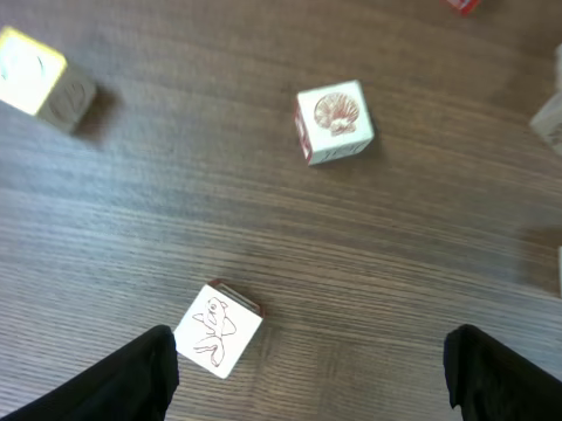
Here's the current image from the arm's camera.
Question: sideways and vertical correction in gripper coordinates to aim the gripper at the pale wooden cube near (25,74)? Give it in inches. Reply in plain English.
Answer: To line the gripper up with the pale wooden cube near (25,74) in its own frame, it should move 5.1 inches left and 2.1 inches up.

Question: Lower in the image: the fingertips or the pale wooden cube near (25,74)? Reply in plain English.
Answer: In the image, the fingertips appear lower than the pale wooden cube near (25,74).

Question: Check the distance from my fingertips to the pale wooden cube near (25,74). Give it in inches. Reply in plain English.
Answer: Distance from the claw tips to the pale wooden cube near (25,74) is estimated at 6.9 inches.

